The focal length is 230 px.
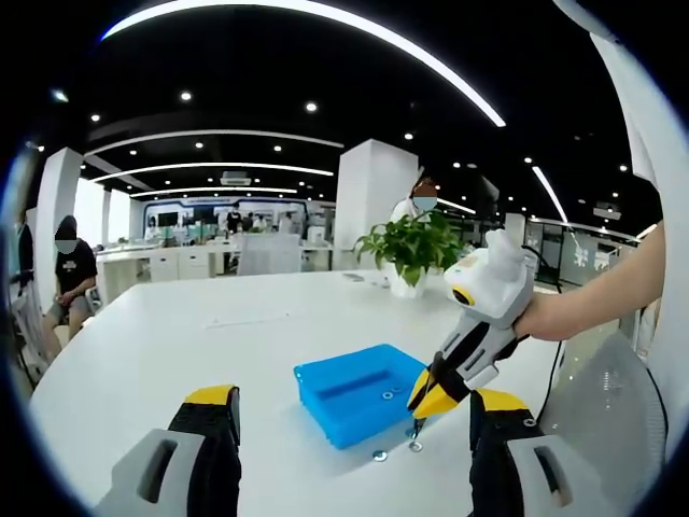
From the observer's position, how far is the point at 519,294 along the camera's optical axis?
165 mm

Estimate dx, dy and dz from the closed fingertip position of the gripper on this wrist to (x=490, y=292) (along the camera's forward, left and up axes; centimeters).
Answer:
(6.0, -11.3, 4.7)

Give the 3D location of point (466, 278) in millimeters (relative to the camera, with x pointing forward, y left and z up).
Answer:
(187, -98, 1)

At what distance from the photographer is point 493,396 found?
3.32 inches

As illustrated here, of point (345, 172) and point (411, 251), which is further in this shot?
point (345, 172)

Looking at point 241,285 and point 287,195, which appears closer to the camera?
point 241,285

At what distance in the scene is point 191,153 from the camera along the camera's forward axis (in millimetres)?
3131

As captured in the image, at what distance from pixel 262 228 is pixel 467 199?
15.754 ft

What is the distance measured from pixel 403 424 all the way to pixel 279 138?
437.4 cm

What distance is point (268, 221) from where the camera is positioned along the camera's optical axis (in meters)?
4.793

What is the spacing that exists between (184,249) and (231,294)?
6.589 feet

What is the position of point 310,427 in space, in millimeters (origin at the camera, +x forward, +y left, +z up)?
(238, 59, -185)

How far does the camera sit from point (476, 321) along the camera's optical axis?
0.223 m

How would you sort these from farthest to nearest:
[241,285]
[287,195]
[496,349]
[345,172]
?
1. [287,195]
2. [345,172]
3. [241,285]
4. [496,349]

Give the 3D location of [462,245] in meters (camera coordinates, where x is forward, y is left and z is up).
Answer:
(0.787, -0.395, 0.130)

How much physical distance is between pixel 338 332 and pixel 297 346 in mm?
115

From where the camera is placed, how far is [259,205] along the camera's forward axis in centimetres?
468.6

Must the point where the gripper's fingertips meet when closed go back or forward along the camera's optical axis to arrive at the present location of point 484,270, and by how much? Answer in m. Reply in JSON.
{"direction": "forward", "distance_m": 0.062}

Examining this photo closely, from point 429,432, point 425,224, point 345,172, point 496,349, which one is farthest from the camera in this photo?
point 345,172

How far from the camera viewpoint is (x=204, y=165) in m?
3.669

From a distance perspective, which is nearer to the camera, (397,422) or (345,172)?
(397,422)

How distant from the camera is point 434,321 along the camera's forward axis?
0.623m

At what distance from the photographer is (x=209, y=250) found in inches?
87.51

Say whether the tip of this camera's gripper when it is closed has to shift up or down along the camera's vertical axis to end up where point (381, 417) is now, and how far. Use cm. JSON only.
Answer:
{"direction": "down", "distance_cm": 9.9}

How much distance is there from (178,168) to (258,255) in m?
4.519

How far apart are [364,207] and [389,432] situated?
321.9 cm

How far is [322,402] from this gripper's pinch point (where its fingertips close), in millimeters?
209
